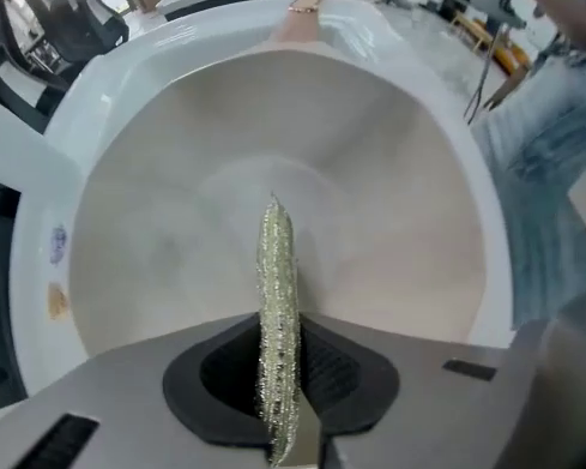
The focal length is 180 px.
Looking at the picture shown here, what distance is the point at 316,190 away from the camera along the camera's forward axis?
186mm

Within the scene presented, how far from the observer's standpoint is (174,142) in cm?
15.2

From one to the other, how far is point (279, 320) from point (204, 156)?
18.1 centimetres

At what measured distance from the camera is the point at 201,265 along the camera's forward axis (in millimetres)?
171

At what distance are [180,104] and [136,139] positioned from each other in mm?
57

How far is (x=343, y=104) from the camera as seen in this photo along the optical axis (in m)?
0.145

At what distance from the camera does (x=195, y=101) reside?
140 mm

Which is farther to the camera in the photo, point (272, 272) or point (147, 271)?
point (147, 271)

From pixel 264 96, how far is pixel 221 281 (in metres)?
0.192

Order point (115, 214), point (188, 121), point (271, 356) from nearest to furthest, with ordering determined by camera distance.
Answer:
point (271, 356)
point (115, 214)
point (188, 121)

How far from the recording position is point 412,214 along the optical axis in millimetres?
164

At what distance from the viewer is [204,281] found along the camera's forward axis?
0.170 metres

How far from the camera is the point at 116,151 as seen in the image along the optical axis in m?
0.115

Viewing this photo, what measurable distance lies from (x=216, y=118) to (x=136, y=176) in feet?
0.341

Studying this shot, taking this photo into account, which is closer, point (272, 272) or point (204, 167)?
point (272, 272)

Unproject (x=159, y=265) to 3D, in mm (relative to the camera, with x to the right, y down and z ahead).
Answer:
(-136, 34, 157)

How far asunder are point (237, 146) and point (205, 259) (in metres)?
0.127

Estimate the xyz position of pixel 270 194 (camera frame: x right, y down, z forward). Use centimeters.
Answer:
(-2.4, -4.2, 18.6)

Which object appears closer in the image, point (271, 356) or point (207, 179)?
point (271, 356)

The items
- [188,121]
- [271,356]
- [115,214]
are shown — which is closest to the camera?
[271,356]

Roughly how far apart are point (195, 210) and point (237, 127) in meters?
0.101

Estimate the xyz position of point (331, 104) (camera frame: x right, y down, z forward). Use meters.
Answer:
(0.039, -0.122, 0.148)

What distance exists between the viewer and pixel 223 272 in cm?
17.5
